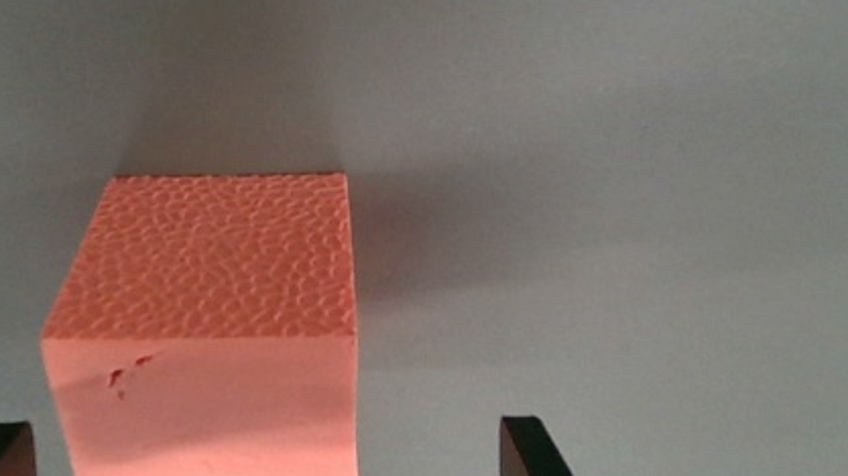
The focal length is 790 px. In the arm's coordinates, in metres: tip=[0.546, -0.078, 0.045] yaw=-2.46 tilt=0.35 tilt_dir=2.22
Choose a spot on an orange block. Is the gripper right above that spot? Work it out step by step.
Orange block: at (200, 334)
Where the gripper would land: (268, 432)
Gap right in the picture ≈ -0.012 m
Gap up in the picture ≈ 0.025 m
Picture right, in the arm's axes = (cos(yaw), sin(yaw)) = (cos(-2.46), sin(-2.46)) = (-0.777, -0.630)
Picture up, in the arm's axes = (-sin(yaw), cos(yaw)) = (0.630, -0.777)
Move = gap right * picture right + gap up * picture up = -0.012 * (-0.777, -0.630) + 0.025 * (0.630, -0.777) = (0.025, -0.012) m
New position = tip + move = (0.546, -0.078) + (0.025, -0.012) = (0.571, -0.090) m
Distance to move = sqrt(0.025^2 + (-0.012)^2) = 0.028 m
Lined up (within 0.02 m)? 0.028 >= 0.02, so no
